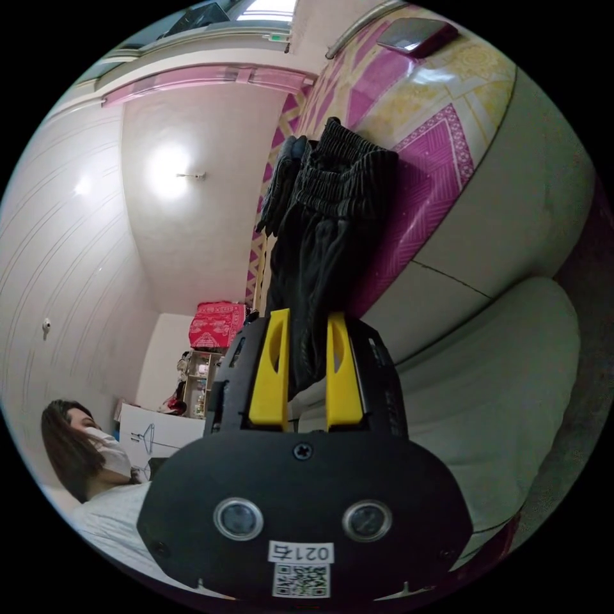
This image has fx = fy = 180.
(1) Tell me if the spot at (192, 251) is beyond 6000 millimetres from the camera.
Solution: No
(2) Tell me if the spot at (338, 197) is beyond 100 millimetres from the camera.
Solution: Yes
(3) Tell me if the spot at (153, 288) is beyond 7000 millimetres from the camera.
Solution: No
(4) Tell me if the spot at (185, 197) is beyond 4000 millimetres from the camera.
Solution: No
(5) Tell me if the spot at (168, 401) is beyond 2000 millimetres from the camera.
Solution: Yes
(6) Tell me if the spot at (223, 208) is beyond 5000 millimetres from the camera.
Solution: No
